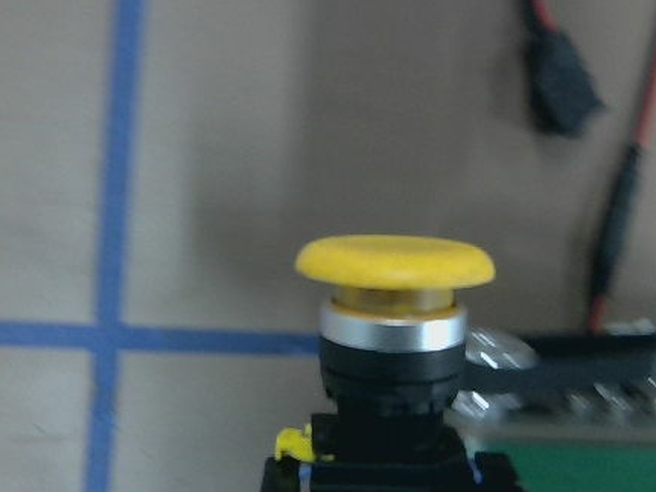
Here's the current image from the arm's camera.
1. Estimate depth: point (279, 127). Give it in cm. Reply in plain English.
The camera is 24.9cm from point (279, 127).
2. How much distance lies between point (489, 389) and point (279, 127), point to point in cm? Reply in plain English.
Around 11.4cm.
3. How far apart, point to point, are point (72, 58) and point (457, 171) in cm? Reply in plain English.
14.0cm or so.
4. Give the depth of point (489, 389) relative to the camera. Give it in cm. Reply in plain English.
The depth is 20.5cm.
